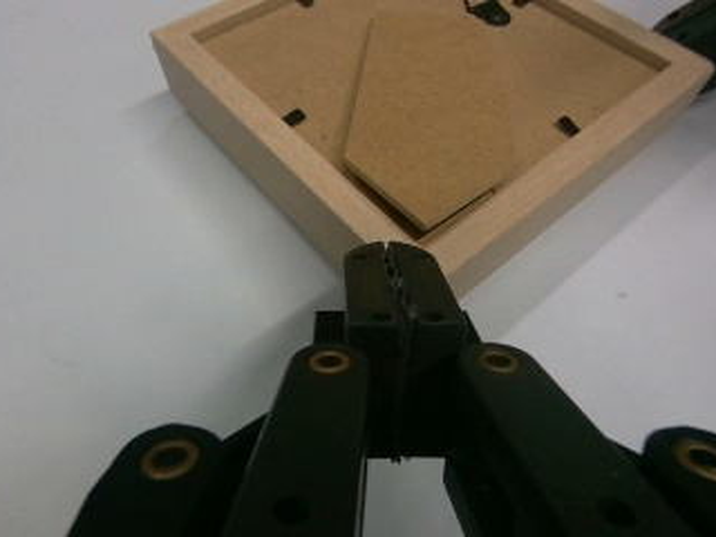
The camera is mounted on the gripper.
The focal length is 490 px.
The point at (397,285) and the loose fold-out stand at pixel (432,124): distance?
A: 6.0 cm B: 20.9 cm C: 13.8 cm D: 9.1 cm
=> A
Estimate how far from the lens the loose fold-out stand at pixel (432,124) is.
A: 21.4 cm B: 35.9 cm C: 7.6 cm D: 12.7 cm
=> D
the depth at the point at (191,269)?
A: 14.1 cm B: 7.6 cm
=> A
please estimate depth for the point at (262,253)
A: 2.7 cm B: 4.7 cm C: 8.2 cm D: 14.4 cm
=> D
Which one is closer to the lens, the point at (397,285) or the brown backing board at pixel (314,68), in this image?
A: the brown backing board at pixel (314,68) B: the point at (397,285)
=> B
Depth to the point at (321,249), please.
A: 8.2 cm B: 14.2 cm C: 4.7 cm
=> B
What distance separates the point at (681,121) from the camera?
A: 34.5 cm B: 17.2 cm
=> B
